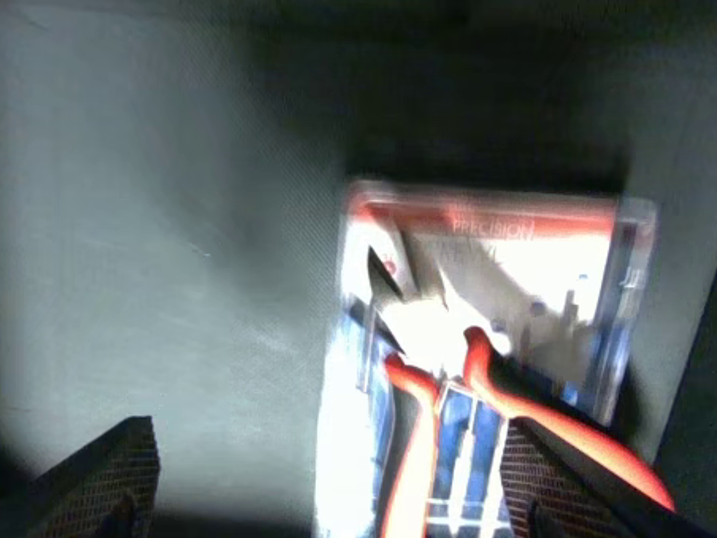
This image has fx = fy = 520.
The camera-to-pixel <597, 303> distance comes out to 139 millimeters.
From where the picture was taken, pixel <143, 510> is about 88 millimeters away.
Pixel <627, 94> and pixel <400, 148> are 56 millimeters apart.
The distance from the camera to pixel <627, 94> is 128 millimeters.
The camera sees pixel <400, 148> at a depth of 128 millimeters.
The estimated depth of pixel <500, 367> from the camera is 139 millimeters.
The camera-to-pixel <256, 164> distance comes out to 127 millimeters.
